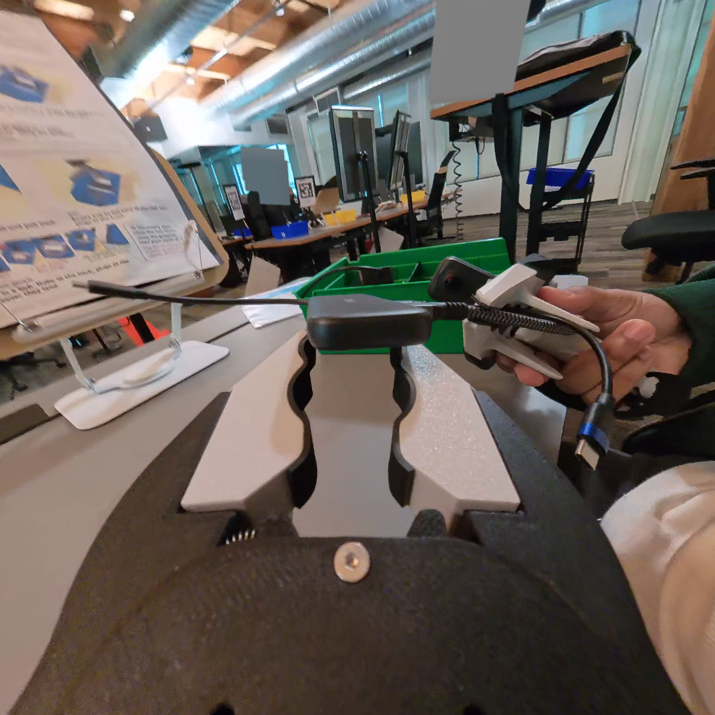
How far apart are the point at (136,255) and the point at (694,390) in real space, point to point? It's about 128.8 centimetres.
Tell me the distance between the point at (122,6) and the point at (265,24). Around 188.5 centimetres, point to point.
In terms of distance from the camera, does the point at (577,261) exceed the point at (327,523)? Yep.
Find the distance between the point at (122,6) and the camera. The depth is 331.3 centimetres.
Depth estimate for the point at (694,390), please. Its depth is about 80.9 centimetres.
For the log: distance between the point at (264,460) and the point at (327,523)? The distance is about 17.4 centimetres.
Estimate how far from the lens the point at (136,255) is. Its depth is about 39.3 centimetres.
